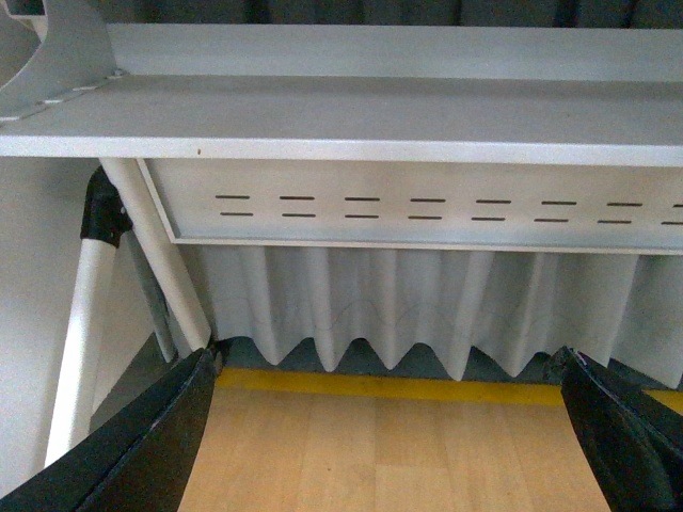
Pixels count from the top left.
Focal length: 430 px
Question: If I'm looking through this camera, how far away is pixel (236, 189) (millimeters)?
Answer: 555 mm.

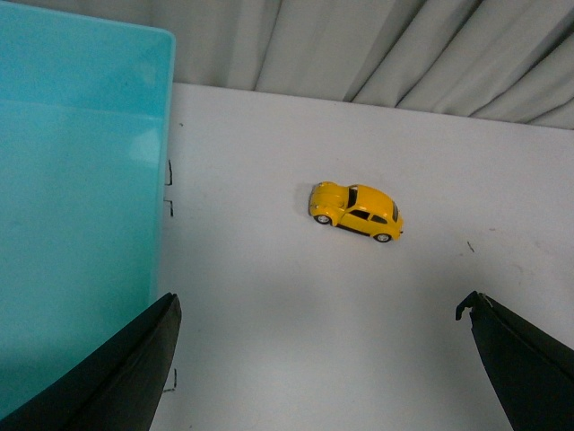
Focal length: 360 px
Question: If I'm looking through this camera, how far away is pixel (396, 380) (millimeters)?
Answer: 320 mm.

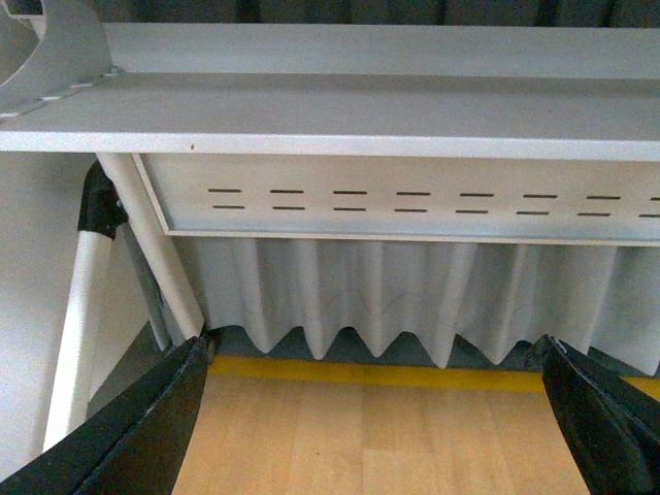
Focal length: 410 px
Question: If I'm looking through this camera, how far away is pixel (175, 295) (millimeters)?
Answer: 684 mm.

